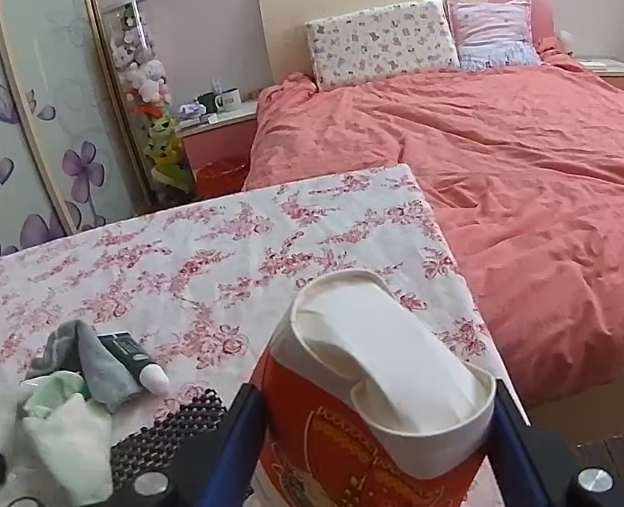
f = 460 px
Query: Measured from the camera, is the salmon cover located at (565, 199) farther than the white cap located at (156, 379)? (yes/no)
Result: Yes.
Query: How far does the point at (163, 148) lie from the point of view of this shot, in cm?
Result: The point at (163, 148) is at a depth of 230.5 cm.
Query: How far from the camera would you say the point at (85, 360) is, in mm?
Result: The point at (85, 360) is at a depth of 251 mm.
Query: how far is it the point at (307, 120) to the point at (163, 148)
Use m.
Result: Between the point at (307, 120) and the point at (163, 148), the distance is 1.006 m.
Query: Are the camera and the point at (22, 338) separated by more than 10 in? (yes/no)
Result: Yes.
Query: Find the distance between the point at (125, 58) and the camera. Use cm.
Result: The estimated depth of the point at (125, 58) from the camera is 206.1 cm.
